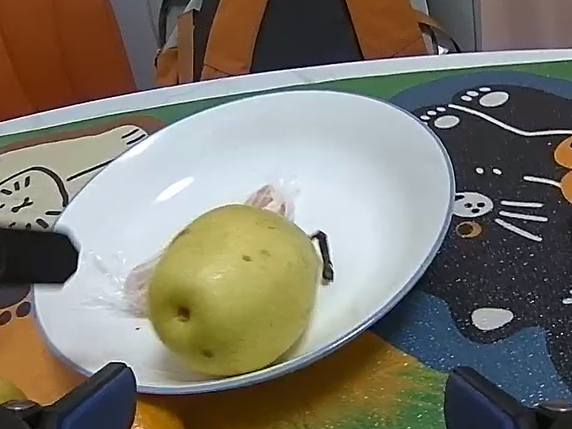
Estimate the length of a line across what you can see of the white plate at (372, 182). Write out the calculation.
True size ~ 20.1 cm
Edges: (44, 335), (444, 149)
Size in pixels = sqrt((444 - 44)**2 + (335 - 149)**2) = 441 px
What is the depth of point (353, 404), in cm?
23.0
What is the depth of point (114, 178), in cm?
34.1
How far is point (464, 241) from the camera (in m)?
0.281
